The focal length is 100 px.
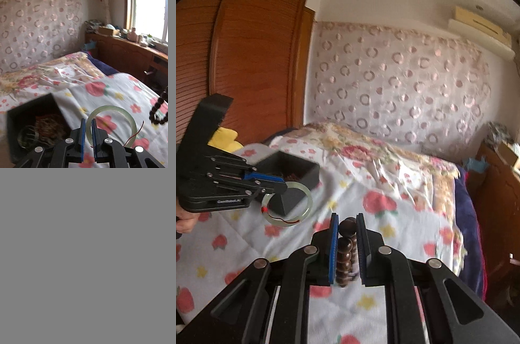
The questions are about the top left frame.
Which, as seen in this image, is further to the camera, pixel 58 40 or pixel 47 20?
pixel 58 40

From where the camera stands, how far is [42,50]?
175.7 centimetres

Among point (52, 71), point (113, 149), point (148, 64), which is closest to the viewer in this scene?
point (113, 149)

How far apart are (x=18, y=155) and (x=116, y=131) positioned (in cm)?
21.7

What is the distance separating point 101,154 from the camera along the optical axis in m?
0.061

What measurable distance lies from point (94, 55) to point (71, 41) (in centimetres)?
58.6

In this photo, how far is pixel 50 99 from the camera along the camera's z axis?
0.221m

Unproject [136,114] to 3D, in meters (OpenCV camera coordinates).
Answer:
(0.142, 0.078, 0.233)

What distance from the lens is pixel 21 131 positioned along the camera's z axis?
0.606 ft

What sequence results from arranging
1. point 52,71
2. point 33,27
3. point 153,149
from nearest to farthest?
point 153,149
point 52,71
point 33,27

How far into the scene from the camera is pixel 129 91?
0.314m

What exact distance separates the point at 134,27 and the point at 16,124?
1.735 m

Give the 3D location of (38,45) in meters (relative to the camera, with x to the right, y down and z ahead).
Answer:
(-0.869, -0.760, 1.649)

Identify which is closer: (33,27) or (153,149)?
(153,149)

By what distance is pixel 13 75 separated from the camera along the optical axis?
3.258 ft

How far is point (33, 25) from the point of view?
1394 mm

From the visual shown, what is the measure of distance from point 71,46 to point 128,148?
6.987 feet

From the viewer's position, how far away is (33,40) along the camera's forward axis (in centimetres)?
154.9

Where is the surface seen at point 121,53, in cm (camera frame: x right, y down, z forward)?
(56.8, -48.5, 142.4)

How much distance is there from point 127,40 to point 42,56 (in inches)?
62.40

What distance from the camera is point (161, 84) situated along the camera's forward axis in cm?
115.2

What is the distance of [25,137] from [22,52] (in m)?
1.846

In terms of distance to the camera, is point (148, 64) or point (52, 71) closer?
point (52, 71)
